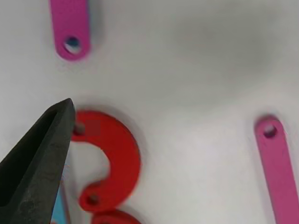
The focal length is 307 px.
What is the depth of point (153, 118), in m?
0.196
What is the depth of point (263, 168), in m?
0.199
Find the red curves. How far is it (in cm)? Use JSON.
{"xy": [112, 157], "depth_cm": 19.4}
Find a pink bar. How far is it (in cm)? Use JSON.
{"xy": [283, 195], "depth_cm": 20.5}
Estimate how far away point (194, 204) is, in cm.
21.5
